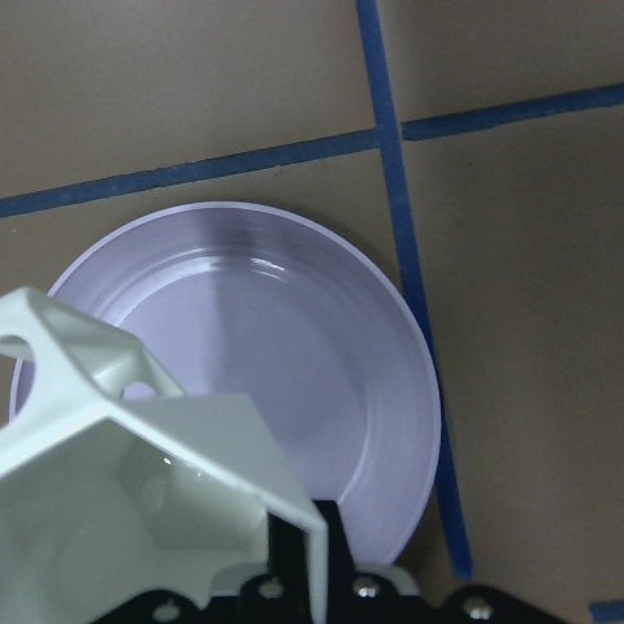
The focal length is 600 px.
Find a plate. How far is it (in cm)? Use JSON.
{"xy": [256, 304], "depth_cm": 29.2}
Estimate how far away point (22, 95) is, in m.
0.309
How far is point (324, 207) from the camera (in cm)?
29.3
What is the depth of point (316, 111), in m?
0.294
